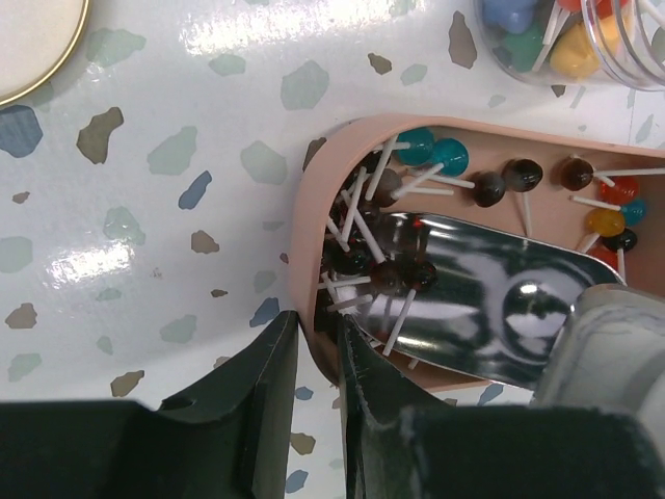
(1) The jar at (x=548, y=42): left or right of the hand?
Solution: right
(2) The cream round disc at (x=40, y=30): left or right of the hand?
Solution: left
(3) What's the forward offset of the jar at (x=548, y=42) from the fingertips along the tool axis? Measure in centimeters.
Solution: around 6.4 cm
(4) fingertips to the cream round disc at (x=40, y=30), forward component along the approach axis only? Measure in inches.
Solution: around 1.7 in
